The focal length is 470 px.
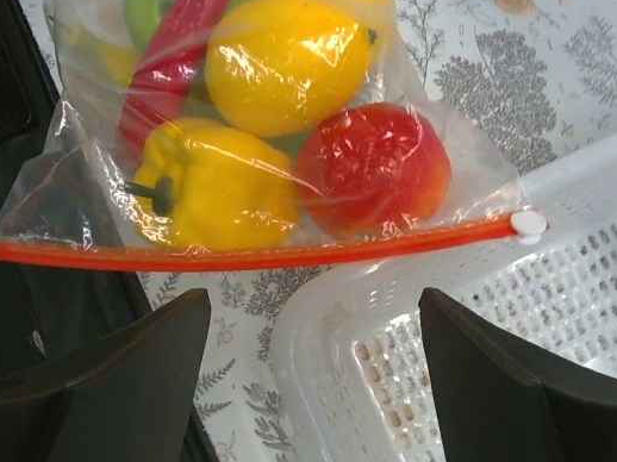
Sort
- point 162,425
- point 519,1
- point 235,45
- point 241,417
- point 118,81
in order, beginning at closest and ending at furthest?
point 162,425 → point 235,45 → point 118,81 → point 241,417 → point 519,1

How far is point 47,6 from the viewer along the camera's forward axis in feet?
1.130

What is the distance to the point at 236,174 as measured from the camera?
221mm

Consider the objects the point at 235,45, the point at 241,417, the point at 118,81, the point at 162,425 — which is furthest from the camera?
the point at 241,417

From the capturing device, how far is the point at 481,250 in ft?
1.081

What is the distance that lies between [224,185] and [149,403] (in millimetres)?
134

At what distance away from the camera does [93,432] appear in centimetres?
7.5

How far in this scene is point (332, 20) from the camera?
21.1cm

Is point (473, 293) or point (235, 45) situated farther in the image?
point (473, 293)

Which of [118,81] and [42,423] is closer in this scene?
[42,423]

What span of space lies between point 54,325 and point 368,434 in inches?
8.86

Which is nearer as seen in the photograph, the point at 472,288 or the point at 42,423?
the point at 42,423

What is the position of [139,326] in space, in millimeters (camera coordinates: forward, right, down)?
(108, -39, 22)

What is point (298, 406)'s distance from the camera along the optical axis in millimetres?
211

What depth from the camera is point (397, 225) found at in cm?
21.6

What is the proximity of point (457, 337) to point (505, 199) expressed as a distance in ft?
0.429

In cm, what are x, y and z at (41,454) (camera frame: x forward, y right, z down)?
(6.1, -3.5, 3.0)

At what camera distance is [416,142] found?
21.7 cm

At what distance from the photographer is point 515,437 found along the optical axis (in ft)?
0.254

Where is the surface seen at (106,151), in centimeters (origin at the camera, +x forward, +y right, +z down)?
(22.9, -9.8, -3.8)

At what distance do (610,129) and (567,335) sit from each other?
15.9 centimetres

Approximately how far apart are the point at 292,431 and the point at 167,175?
18.8cm

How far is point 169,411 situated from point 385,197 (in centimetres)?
13.7
